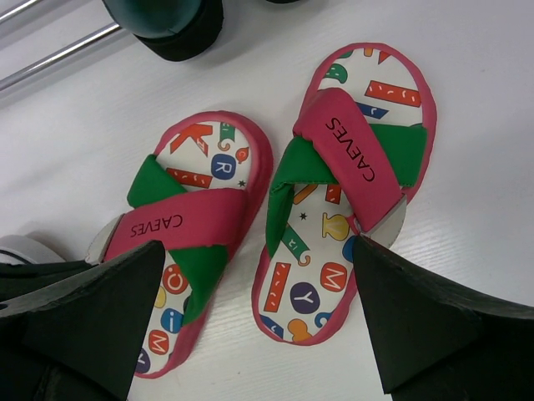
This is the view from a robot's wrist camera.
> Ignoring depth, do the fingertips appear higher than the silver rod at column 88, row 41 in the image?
No.
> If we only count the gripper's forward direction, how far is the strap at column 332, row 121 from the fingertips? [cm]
The strap at column 332, row 121: 9.1 cm.
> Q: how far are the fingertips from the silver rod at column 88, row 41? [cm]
Roughly 30.0 cm.
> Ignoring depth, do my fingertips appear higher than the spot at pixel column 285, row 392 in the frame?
Yes.
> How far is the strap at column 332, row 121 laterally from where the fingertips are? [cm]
4.6 cm to the right to line up with the strap at column 332, row 121.
